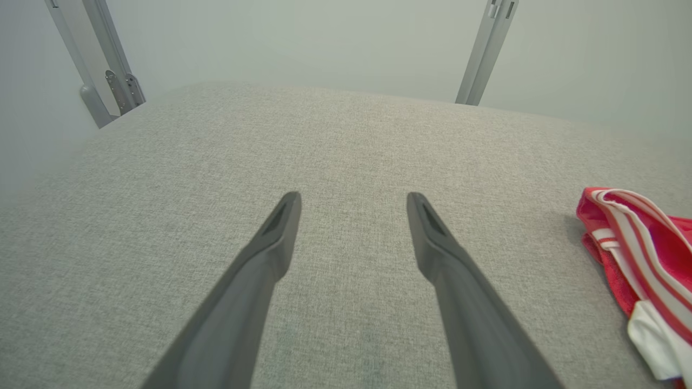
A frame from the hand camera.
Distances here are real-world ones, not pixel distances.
what is distance between the spot at (307, 360) and the spot at (475, 89) -> Roughly 77.0 centimetres
Going by depth from the camera, is the spot at (359, 73) the nearer one relative to the spot at (608, 348)? (Y/N) -> N
How much depth separates the spot at (307, 360) from the spot at (56, 63)? -> Roughly 39.1 centimetres
Camera distance of the spot at (493, 54)? -> Roughly 64.2 centimetres
